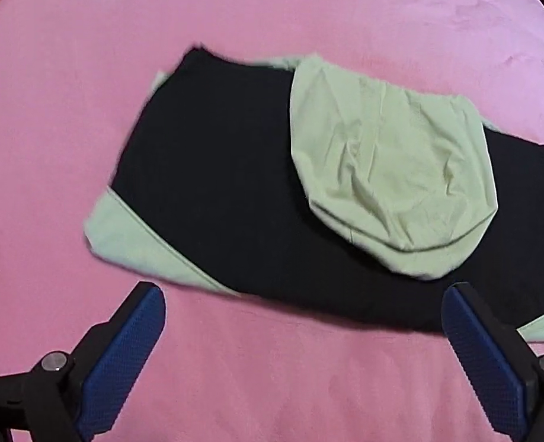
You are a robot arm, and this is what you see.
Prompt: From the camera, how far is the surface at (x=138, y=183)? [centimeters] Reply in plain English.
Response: In camera coordinates, the surface at (x=138, y=183) has a depth of 35.9 centimeters.

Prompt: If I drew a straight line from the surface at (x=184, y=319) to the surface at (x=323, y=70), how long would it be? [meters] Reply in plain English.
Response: Measured point to point, the surface at (x=184, y=319) and the surface at (x=323, y=70) are 0.355 meters apart.

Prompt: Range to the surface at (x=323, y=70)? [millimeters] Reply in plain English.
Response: From the lens, the surface at (x=323, y=70) is about 458 millimeters away.

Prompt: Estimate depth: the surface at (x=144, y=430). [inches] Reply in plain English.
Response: From the lens, the surface at (x=144, y=430) is about 10.5 inches away.

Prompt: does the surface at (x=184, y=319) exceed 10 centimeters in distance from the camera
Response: yep

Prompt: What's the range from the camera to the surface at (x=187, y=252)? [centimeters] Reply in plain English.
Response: The camera is separated from the surface at (x=187, y=252) by 33.5 centimeters.

